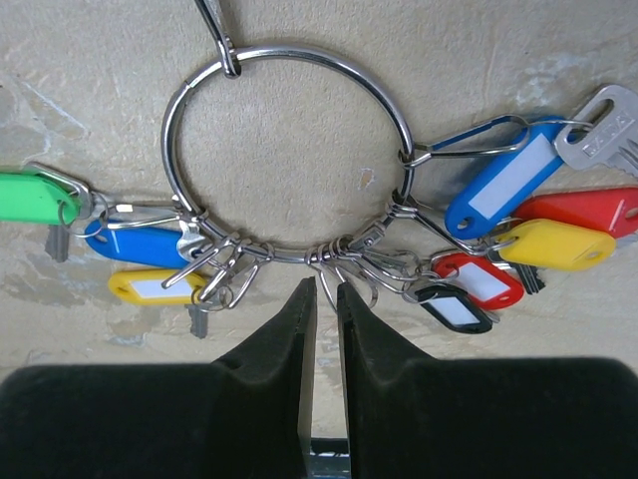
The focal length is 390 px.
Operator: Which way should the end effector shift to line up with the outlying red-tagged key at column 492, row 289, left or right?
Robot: right
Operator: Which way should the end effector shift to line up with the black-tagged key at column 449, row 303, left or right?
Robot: right
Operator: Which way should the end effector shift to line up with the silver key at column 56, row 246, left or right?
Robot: left
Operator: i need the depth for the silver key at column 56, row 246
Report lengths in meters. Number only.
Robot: 0.165
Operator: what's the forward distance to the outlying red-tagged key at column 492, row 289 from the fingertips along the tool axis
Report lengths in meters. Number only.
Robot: 0.011
